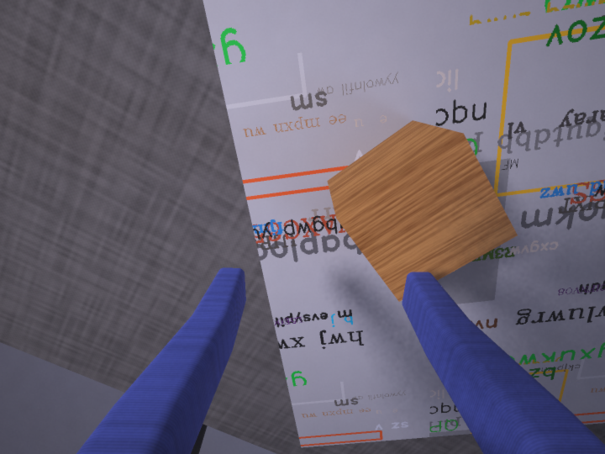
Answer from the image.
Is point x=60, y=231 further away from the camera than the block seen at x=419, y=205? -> yes
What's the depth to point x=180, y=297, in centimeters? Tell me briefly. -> In camera coordinates, point x=180, y=297 has a depth of 21.3 cm.
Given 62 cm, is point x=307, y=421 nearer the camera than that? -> yes
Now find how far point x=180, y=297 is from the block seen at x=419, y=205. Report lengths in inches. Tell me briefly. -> Taking depth into account, the block seen at x=419, y=205 and point x=180, y=297 are 6.5 in apart.
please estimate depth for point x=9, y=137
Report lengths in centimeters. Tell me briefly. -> Looking through the camera, point x=9, y=137 is about 17.3 cm away.
